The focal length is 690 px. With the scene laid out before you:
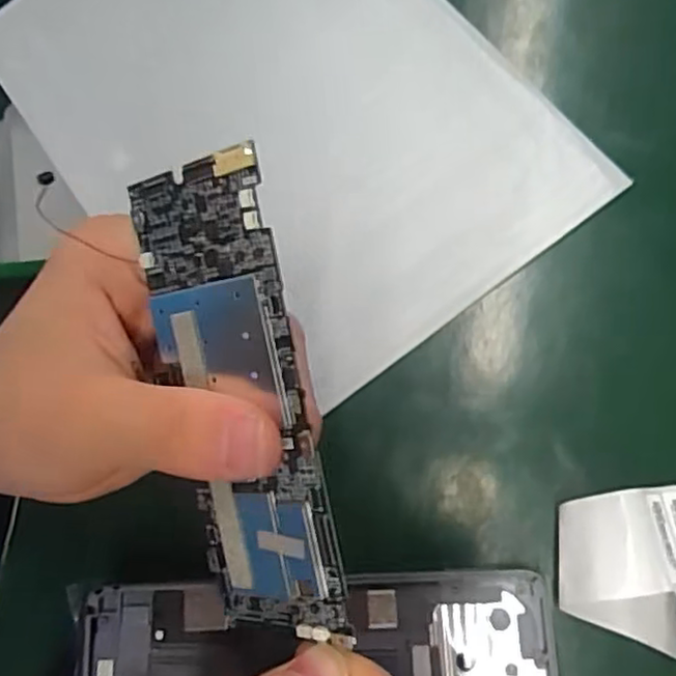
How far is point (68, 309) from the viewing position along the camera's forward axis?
0.194 meters

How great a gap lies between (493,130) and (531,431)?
0.447 feet

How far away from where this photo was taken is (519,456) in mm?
274

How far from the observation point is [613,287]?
0.943 ft

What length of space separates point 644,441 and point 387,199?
146 millimetres

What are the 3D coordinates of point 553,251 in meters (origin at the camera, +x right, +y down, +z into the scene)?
(0.092, -0.037, 0.294)

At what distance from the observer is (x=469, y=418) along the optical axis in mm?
280

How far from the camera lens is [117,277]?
0.189 meters

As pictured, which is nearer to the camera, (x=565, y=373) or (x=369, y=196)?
(x=565, y=373)

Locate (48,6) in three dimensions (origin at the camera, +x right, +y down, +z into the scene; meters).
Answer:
(-0.153, -0.175, 0.365)

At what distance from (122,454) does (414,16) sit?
25.9 centimetres

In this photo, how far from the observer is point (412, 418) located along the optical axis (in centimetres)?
28.3

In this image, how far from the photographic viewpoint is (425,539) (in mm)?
268

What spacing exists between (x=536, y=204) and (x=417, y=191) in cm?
5.2

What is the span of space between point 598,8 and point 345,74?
123mm

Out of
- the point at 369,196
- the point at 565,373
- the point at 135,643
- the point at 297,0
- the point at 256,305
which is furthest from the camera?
the point at 297,0

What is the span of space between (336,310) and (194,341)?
122 mm

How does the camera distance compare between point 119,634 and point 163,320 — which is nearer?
point 163,320

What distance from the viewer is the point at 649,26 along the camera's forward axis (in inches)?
12.52

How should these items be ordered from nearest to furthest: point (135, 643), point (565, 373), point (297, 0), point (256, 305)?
1. point (256, 305)
2. point (135, 643)
3. point (565, 373)
4. point (297, 0)

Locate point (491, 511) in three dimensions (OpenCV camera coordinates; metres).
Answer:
(0.060, 0.068, 0.269)

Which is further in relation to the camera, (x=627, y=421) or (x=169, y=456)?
(x=627, y=421)

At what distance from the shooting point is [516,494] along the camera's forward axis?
0.885ft
